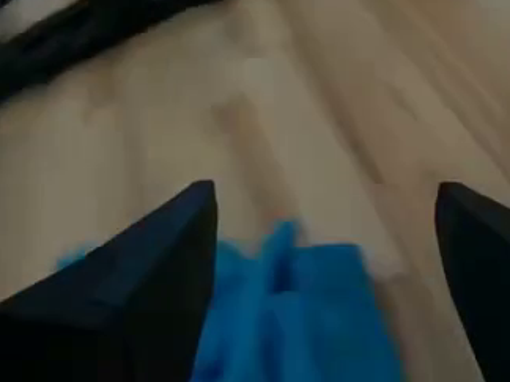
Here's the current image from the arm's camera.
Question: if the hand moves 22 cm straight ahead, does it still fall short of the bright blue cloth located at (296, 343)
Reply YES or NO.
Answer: NO

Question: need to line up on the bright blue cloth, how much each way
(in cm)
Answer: 0 left and 14 down

